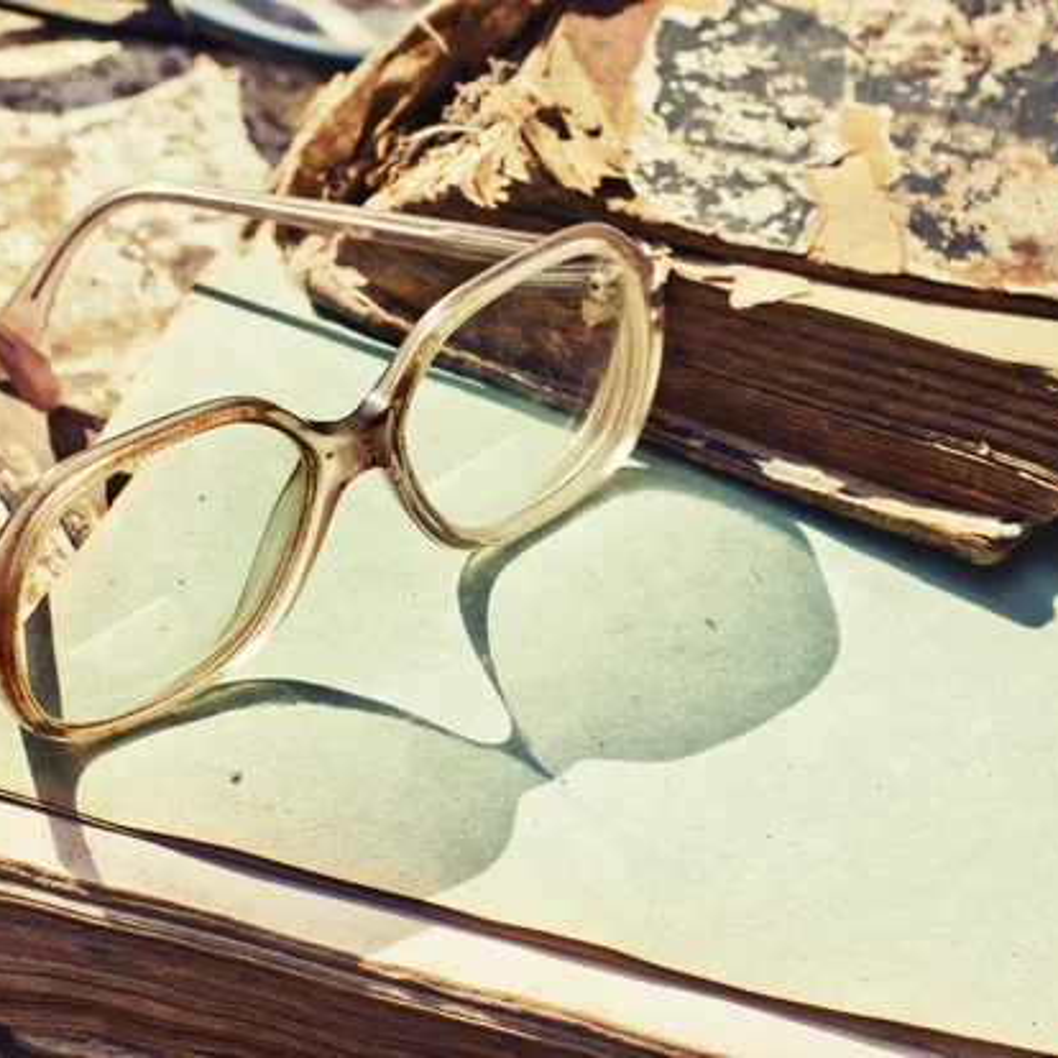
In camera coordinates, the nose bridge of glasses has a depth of forty centimetres.
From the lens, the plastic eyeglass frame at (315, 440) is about thirty-nine centimetres away.
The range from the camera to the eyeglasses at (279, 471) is forty centimetres.
